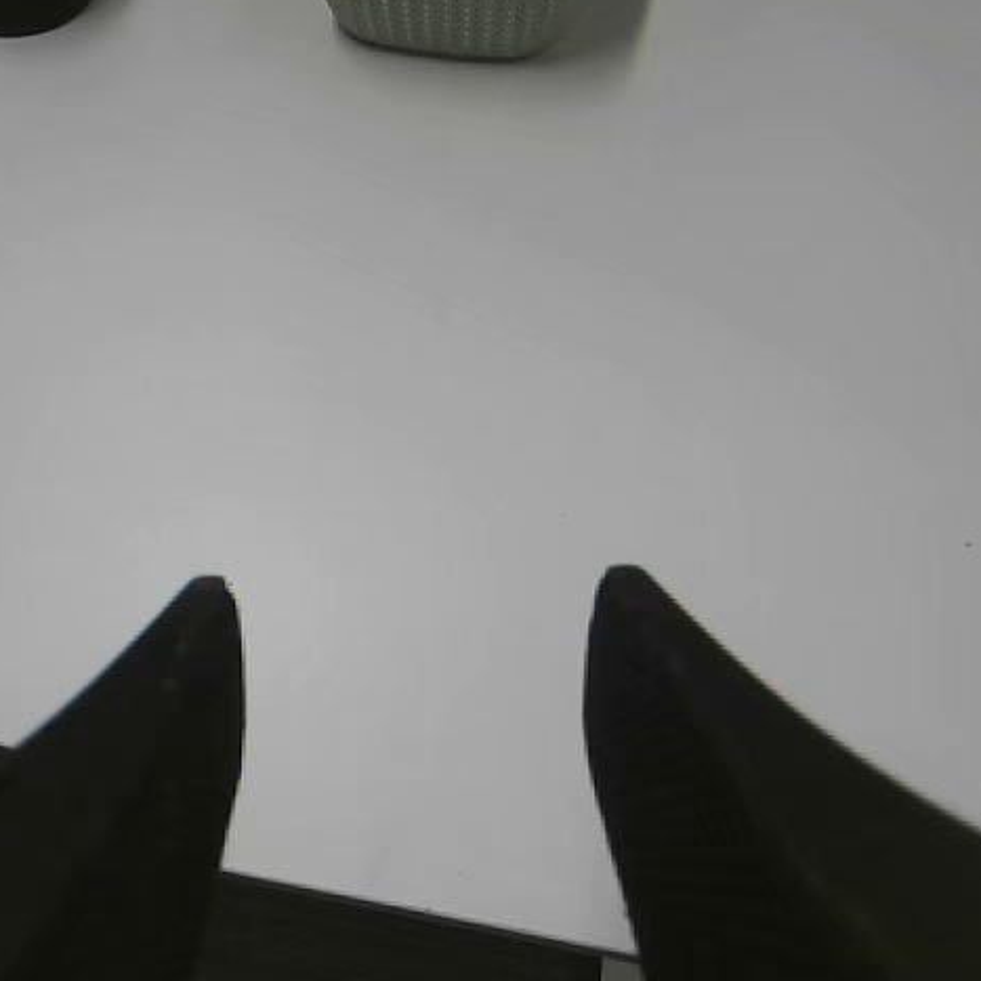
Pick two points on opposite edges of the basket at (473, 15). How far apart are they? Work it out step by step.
Real span ≈ 11.2 cm
Edge pixels: (335, 15), (564, 15)
Span in pixels = 564 - 335 = 229 px
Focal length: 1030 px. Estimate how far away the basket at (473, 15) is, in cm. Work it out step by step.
Depth = focal length × real span / span in pixels = 1030 × 11.2 / 229 = 50.4 cm
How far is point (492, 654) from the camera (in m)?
0.352
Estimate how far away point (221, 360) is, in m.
0.420
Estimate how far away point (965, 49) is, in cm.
51.7
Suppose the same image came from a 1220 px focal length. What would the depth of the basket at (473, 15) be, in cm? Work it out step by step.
Depth = focal length × real span / span in pixels = 1220 × 11.2 / 229 = 59.7 cm
